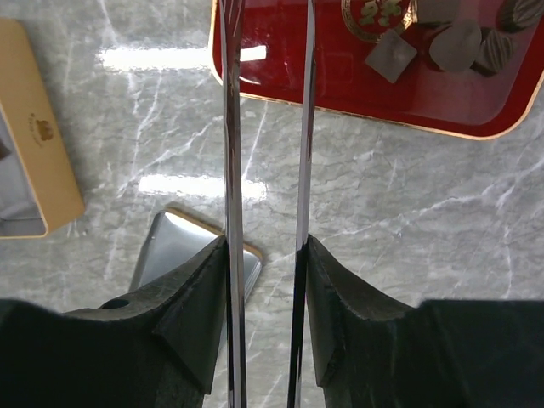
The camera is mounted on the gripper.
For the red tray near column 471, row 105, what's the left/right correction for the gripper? Right: 155 mm
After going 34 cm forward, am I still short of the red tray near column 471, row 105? No
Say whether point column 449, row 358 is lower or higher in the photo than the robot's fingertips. Lower
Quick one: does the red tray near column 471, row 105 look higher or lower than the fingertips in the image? Higher
